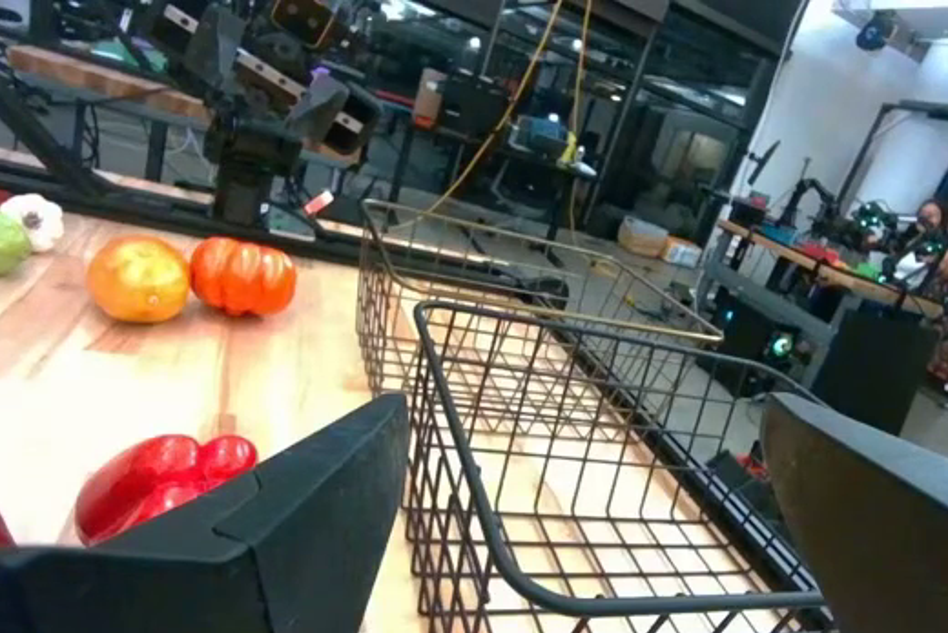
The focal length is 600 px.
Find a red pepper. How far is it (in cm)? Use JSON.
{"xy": [168, 467], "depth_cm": 22.7}
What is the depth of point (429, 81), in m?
3.983
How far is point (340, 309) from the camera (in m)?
0.598
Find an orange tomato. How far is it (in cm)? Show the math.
Pixel: (139, 272)
Opposite edges: (137, 236), (137, 321)
Apparent size = 321 − 236 = 85 px
True size ≈ 6.6 cm
Depth = focal length × true size ÷ apparent size = 600 × 6.6 ÷ 85 = 46.6 cm
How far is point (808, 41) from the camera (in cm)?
507.4
